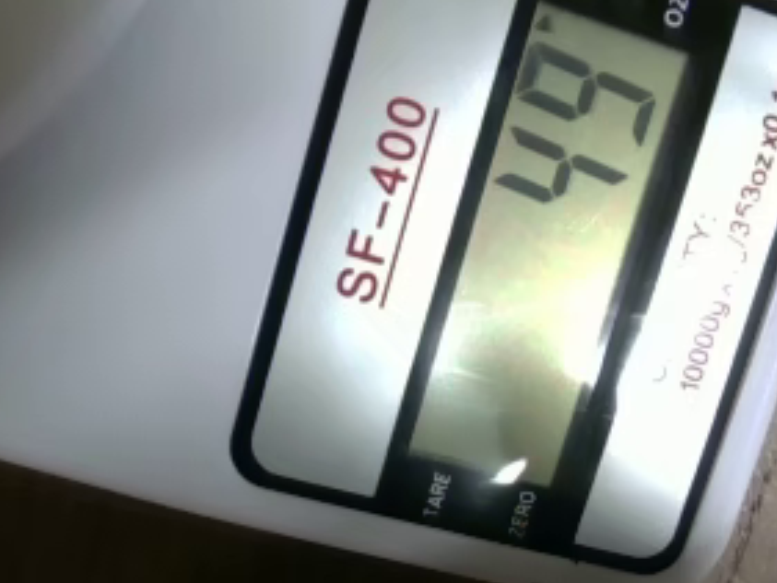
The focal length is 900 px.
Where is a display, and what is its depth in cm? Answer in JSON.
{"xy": [595, 84], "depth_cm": 10.0}
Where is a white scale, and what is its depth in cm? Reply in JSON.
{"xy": [369, 291], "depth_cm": 9.9}
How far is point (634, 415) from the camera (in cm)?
10.6
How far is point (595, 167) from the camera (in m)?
0.101
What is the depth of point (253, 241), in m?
0.097
